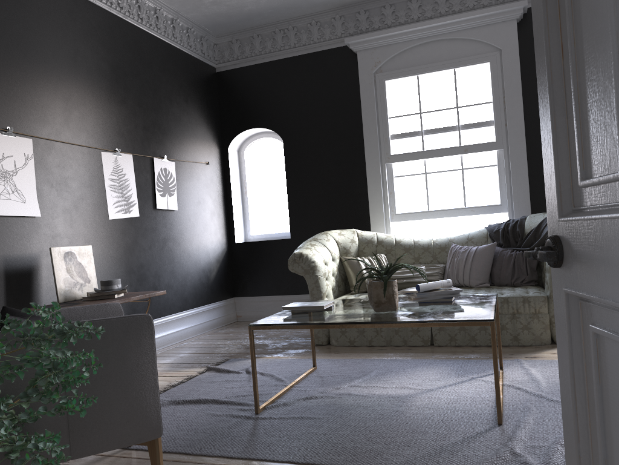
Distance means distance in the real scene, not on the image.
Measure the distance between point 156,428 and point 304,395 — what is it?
1.49 m

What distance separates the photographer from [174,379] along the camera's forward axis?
4.39 m

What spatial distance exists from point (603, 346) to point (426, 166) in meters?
5.54

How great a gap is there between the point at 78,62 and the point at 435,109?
3.90 m

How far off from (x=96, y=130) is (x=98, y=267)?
131 cm

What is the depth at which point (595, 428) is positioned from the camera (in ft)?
3.91

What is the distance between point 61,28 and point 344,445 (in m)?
4.36

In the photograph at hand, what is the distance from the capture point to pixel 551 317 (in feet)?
15.0

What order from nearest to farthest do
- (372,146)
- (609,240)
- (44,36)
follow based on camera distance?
(609,240), (44,36), (372,146)

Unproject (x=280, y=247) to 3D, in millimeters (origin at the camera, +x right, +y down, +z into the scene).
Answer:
(-386, 55, 7208)

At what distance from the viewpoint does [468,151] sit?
6230 millimetres

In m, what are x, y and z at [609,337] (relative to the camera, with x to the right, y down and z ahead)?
(0.60, 0.19, 1.07)

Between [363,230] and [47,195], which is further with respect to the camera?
[363,230]

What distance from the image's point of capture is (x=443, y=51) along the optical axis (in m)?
6.30

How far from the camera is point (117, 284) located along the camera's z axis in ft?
14.2

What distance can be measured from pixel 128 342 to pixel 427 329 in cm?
325

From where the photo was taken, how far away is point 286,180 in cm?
714

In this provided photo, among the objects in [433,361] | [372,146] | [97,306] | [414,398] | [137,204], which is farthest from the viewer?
[372,146]

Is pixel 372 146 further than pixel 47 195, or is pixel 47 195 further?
pixel 372 146

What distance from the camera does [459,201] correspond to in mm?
6361

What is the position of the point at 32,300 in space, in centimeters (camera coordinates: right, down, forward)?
(-224, 46, 433)

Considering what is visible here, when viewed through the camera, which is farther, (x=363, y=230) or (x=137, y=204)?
(x=363, y=230)

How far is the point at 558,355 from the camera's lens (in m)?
1.33
